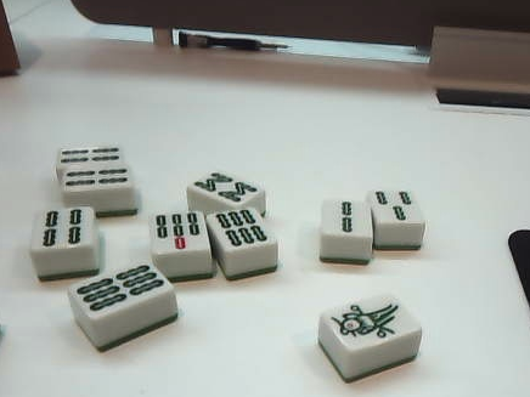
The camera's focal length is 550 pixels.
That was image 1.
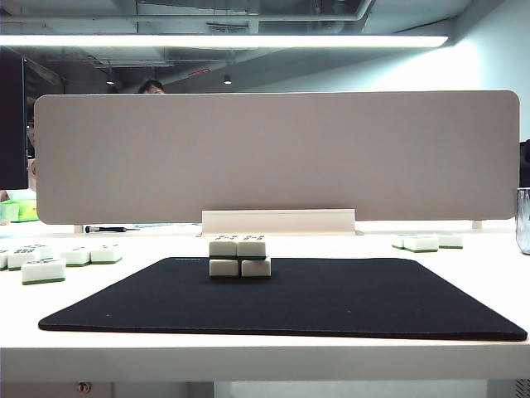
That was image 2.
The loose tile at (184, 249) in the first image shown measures 1.3 inches across.
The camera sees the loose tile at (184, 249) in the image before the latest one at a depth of 12.3 inches.
